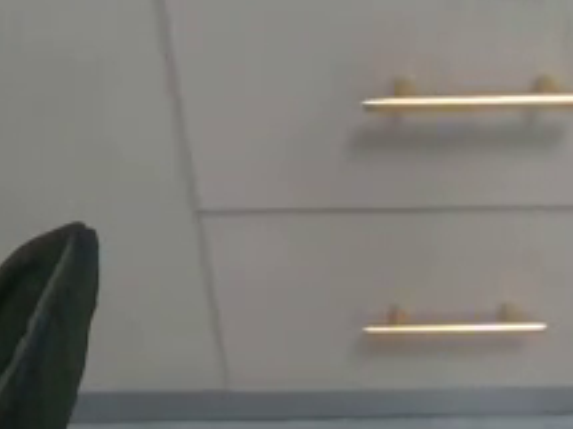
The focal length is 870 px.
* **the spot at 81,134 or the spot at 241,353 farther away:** the spot at 241,353
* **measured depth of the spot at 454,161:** 0.64 m
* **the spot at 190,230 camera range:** 0.69 m
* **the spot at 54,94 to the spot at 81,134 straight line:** 0.03 m
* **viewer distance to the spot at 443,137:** 0.62 m
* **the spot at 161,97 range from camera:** 0.61 m
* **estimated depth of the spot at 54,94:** 0.61 m
